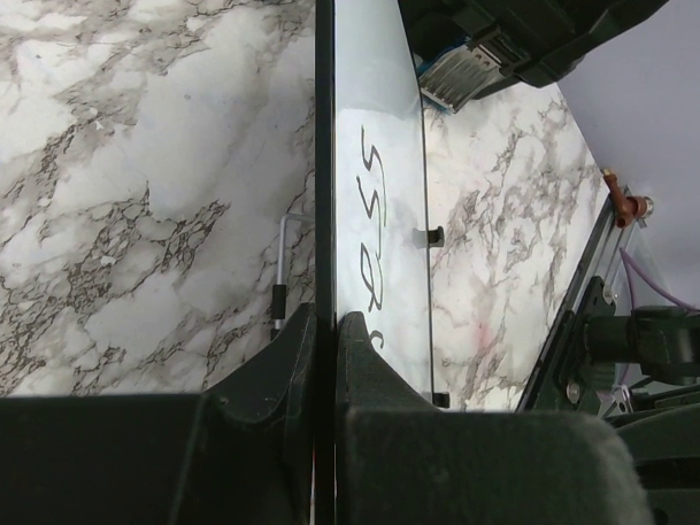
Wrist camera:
Q1. Next, the distance between the surface at x=63, y=295 and the surface at x=46, y=92. In inches, please. Number only.
A1. 4.8

Q2. Next, the distance between the surface at x=187, y=151 and the surface at x=248, y=6. In inches, please. Number only.
A2. 5.6

Q3. Next, the distance between the surface at x=309, y=25 and the surface at x=182, y=117. In inches, please. Number only.
A3. 6.2

Q4. Camera distance of the surface at x=46, y=92, in inches? Number only.
A4. 10.5

Q5. I need to know if the surface at x=168, y=255 is closer than 5 in to the camera. Yes or no?
A5. no

Q6. Depth-wise, which is further back, the surface at x=248, y=6 or the surface at x=187, y=151?
A6. surface at x=248, y=6

